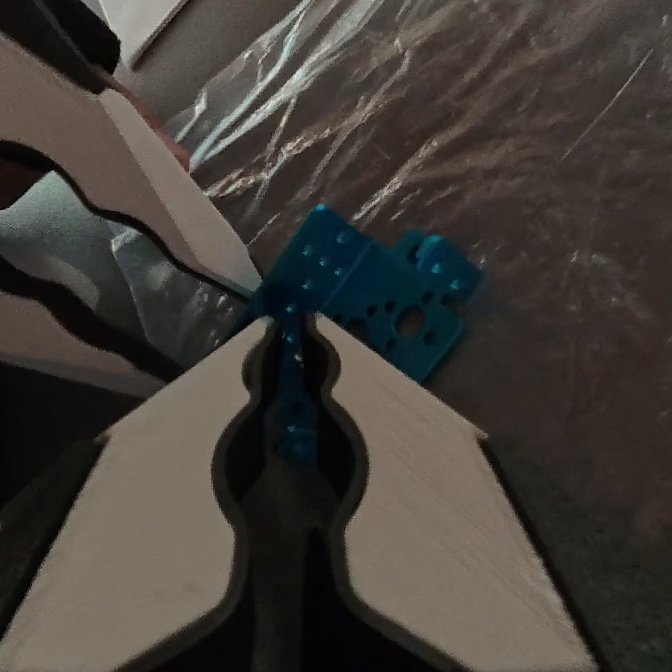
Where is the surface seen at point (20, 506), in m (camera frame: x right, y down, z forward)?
(-0.043, 0.023, 0.079)

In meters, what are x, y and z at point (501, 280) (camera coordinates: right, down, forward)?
(0.036, -0.012, 0.145)

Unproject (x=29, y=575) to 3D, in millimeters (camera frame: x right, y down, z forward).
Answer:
(-37, 29, 69)

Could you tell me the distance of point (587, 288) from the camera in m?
0.135

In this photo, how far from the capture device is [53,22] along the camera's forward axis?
0.465ft

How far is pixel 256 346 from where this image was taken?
0.120 m

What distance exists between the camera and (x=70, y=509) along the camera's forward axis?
7.9 cm

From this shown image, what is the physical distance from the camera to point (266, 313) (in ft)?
0.517

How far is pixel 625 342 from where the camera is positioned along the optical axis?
128 mm

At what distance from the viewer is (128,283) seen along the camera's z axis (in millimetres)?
215

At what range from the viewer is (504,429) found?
0.444 ft

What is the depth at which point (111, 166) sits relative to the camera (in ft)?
0.483
